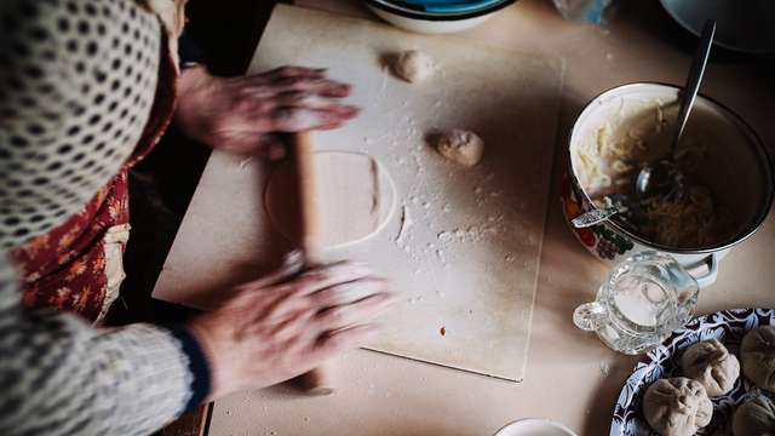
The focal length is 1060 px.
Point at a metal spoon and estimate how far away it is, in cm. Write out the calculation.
Position in the image: (667, 165)
Edge pixels: (653, 195), (715, 21)
Size in the image = √((715 − 653)² + (195 − 21)²) = 185 px
Real size ≈ 21.0 cm
Distance = focal length × real size ÷ size in the image = 1060 × 21.0 ÷ 185 = 120.3 cm
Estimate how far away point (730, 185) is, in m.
1.184
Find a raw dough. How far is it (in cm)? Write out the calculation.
Position in the image: (337, 198)
Edge pixels: (264, 202), (395, 194)
Size in the image = √((395 − 264)² + (202 − 194)²) = 131 px
Real size ≈ 14.9 cm
Distance = focal length × real size ÷ size in the image = 1060 × 14.9 ÷ 131 = 120.6 cm
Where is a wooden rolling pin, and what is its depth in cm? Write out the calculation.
Position in the image: (310, 241)
Edge pixels: (303, 132), (317, 394)
Size in the image = √((317 − 303)² + (394 − 132)²) = 262 px
Real size ≈ 29.2 cm
Distance = focal length × real size ÷ size in the image = 1060 × 29.2 ÷ 262 = 118.1 cm
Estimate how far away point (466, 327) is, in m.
1.133
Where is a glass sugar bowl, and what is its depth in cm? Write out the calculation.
Position in the image: (639, 303)
Edge pixels: (587, 331), (690, 275)
Size in the image = √((690 − 587)² + (331 − 275)²) = 117 px
Real size ≈ 12.2 cm
Distance = focal length × real size ÷ size in the image = 1060 × 12.2 ÷ 117 = 110.5 cm
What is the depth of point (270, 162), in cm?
122.4
